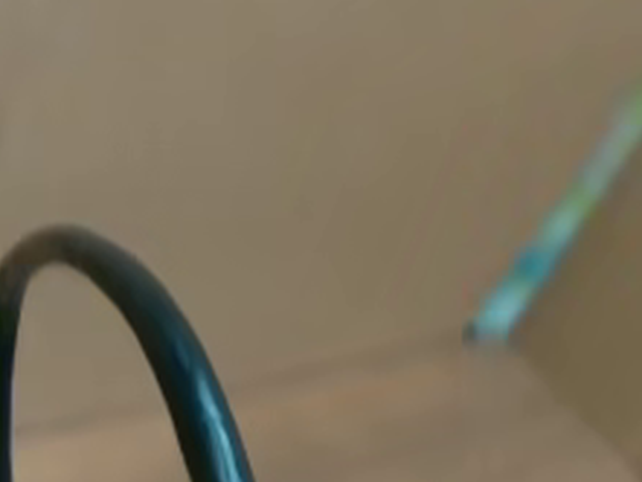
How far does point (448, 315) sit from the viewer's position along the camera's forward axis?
3.658ft

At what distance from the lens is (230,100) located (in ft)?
2.209

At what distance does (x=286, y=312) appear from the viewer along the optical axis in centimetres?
89.4

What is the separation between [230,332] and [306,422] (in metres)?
0.134

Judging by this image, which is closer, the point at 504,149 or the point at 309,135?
the point at 309,135

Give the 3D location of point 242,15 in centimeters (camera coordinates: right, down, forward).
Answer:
(-5.3, -14.9, 63.1)

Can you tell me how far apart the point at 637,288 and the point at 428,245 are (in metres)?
0.278

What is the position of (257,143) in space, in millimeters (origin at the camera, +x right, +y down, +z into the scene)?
(-50, -74, 721)

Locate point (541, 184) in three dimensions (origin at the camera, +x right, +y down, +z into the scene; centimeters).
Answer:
(24.1, -6.2, 105.4)

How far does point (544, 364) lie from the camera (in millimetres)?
1185

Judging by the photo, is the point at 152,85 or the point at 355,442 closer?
the point at 152,85

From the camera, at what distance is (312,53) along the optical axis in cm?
69.6

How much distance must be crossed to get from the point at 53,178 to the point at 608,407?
0.759 meters

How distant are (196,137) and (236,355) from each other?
0.279 metres

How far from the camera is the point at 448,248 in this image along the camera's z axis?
1015 mm

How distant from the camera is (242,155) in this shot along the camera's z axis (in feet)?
2.357

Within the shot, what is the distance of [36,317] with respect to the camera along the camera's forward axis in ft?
2.263

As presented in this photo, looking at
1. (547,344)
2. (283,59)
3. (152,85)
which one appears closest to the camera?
(152,85)

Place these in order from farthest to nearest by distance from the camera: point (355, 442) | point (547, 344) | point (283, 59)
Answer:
point (547, 344) > point (355, 442) > point (283, 59)

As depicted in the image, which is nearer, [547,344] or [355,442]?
[355,442]

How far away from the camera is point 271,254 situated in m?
0.822

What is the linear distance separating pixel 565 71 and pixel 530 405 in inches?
15.90

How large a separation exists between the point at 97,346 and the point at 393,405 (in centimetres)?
37.2
